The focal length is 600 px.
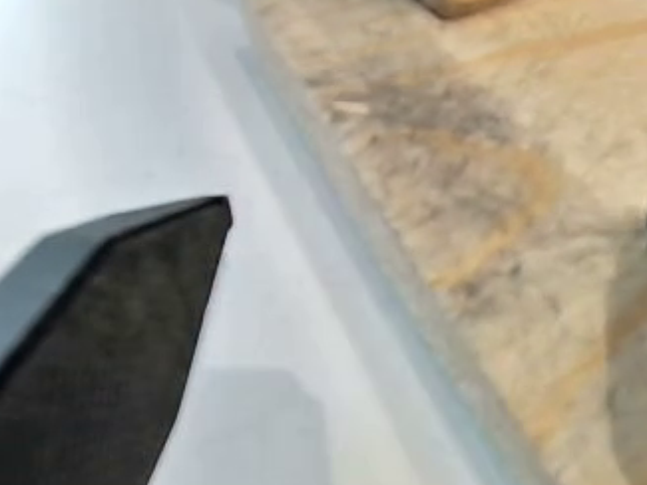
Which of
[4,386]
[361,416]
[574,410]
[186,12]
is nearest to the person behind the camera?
[4,386]

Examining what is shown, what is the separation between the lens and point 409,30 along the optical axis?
13.6 cm

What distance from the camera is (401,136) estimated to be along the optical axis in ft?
0.392

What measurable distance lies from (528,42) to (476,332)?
0.069 m

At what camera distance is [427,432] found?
0.376 ft

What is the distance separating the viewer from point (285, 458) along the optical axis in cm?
11.5

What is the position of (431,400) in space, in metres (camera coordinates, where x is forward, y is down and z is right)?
(0.118, 0.031, 0.021)

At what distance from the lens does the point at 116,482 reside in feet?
0.248

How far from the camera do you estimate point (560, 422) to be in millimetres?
88

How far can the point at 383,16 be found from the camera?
14.0 cm

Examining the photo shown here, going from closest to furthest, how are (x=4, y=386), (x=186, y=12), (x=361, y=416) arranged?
1. (x=4, y=386)
2. (x=361, y=416)
3. (x=186, y=12)

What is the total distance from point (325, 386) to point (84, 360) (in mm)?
59

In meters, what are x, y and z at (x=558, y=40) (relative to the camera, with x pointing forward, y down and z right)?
(0.122, -0.044, 0.051)

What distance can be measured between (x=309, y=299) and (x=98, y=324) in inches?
2.45

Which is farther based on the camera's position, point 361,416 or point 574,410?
point 361,416

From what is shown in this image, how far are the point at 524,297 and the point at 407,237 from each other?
22mm

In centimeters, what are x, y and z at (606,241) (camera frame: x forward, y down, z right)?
(9.5, 0.0, 4.7)

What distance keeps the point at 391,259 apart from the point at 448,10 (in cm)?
6.4

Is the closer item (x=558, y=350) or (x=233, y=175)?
(x=558, y=350)

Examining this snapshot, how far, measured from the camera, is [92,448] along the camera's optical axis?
72 millimetres

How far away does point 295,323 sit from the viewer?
128mm

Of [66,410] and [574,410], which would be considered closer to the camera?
[66,410]

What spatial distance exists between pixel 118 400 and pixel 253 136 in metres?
0.089
